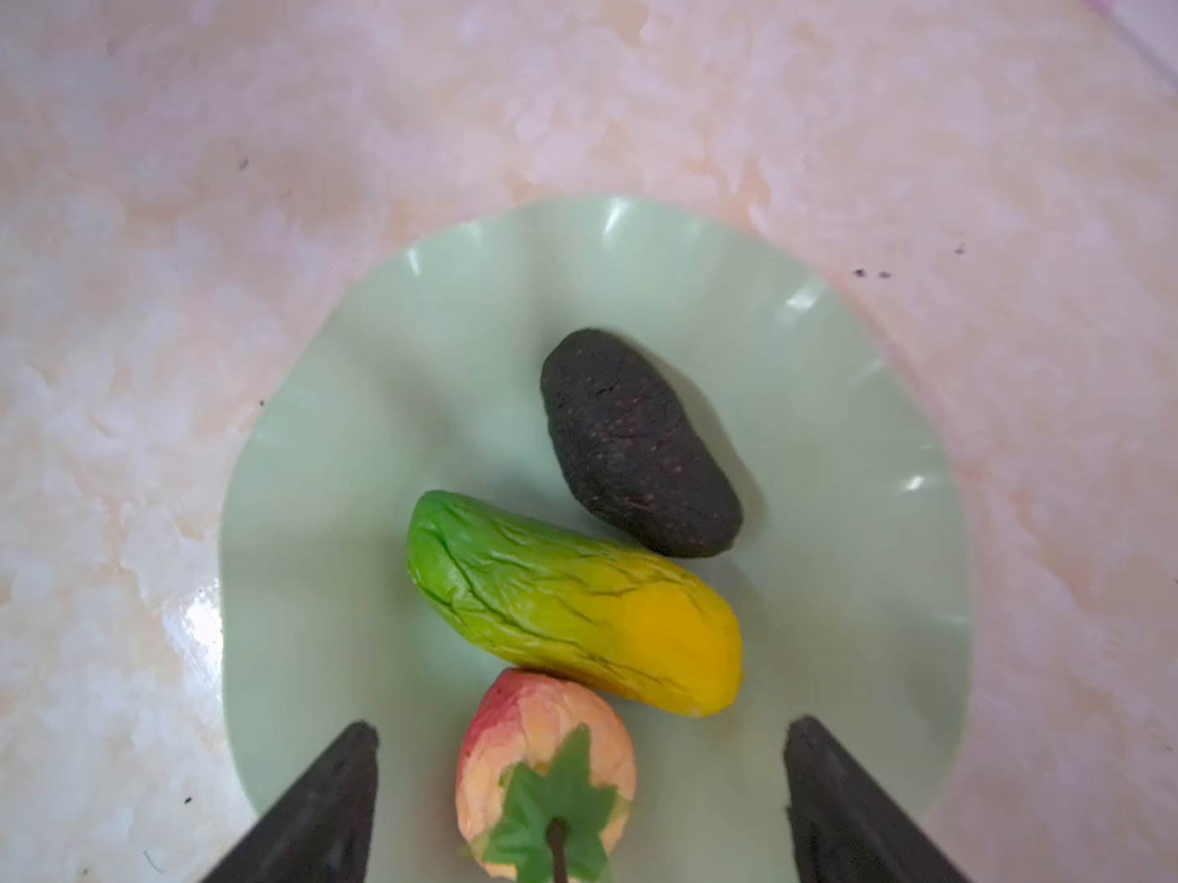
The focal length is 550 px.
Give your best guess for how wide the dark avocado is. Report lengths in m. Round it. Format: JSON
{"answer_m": 0.05}
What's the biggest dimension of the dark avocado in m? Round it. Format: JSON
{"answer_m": 0.09}
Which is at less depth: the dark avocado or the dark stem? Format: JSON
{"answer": "dark stem"}
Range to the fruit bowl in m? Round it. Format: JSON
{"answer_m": 0.20}
